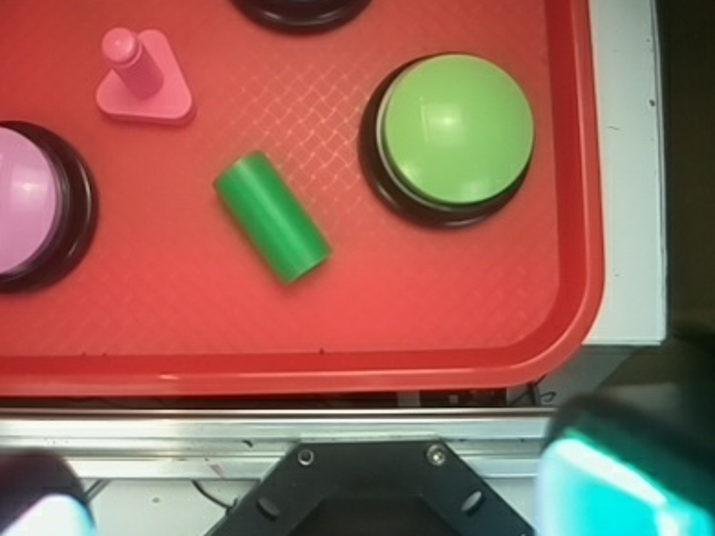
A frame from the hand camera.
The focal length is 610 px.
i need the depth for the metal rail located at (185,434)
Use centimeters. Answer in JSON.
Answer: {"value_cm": 27.9}
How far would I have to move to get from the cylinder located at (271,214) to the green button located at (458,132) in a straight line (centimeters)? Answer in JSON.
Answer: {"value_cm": 9.1}
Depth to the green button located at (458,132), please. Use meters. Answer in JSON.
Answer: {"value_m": 0.271}
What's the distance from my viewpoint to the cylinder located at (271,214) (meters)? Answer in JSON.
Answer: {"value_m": 0.273}
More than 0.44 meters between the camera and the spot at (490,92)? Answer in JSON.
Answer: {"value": false}
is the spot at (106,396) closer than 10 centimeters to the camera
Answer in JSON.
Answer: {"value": false}
